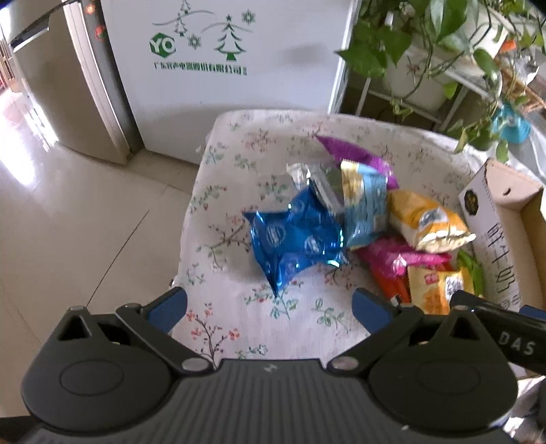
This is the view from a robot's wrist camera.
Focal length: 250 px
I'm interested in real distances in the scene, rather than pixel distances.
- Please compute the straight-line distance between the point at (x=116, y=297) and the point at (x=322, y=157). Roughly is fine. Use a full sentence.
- The estimated distance from the point at (x=322, y=157) to the point at (x=116, y=297) is 53 cm.
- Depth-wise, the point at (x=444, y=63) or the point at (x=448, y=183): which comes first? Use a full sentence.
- Checking the point at (x=444, y=63) against the point at (x=448, y=183), the one with less depth is the point at (x=444, y=63).
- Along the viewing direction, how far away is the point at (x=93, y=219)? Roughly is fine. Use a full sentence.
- The range from the camera to the point at (x=93, y=219) is 60 cm.
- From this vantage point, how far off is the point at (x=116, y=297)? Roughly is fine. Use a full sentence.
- Seen from the camera, the point at (x=116, y=297) lies at a depth of 50 cm.
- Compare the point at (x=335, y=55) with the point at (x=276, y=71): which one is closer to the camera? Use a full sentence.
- Measured from the camera, the closer of the point at (x=335, y=55) and the point at (x=276, y=71) is the point at (x=335, y=55).
